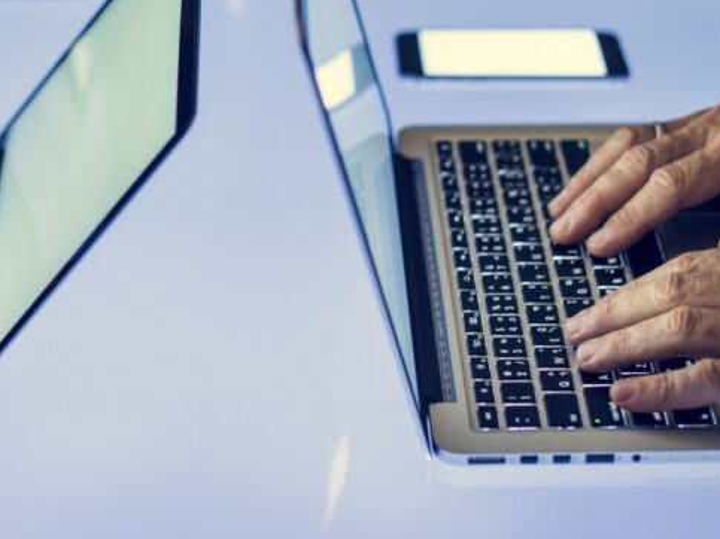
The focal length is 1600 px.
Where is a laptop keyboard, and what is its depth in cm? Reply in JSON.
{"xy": [534, 289], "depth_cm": 72.1}
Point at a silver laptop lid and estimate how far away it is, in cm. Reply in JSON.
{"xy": [348, 84], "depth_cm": 72.1}
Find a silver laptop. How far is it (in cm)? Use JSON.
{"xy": [497, 255], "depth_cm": 73.4}
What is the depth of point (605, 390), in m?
0.680
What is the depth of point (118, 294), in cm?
74.6
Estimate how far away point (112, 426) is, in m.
0.695
